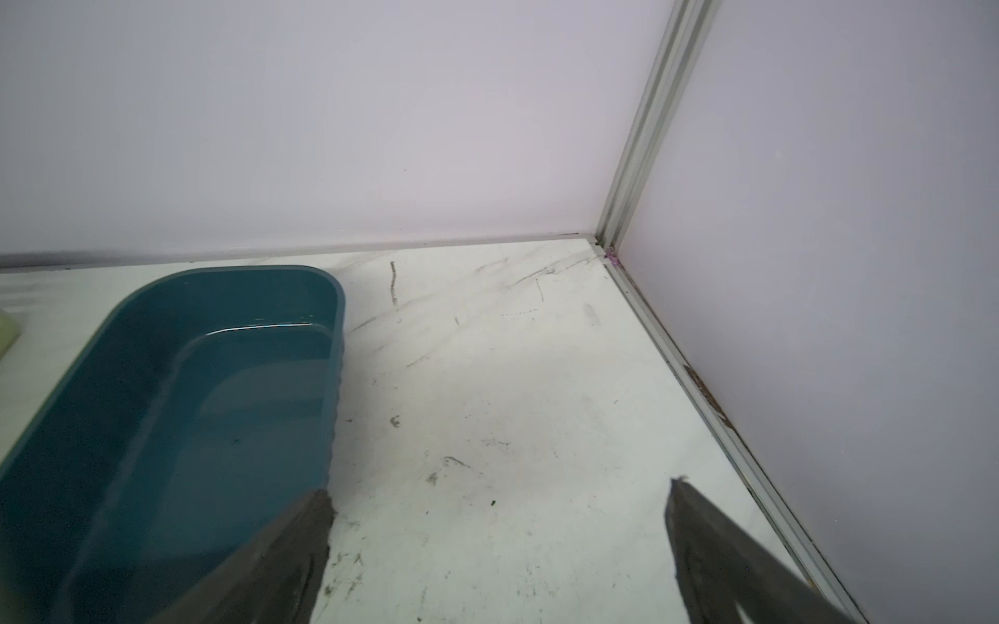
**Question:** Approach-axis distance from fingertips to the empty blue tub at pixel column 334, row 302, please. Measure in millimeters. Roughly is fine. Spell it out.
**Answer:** Two hundred fifteen millimetres.

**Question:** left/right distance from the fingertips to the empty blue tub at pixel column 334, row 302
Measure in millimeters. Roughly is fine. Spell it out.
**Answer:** Left by one hundred thirty-six millimetres.

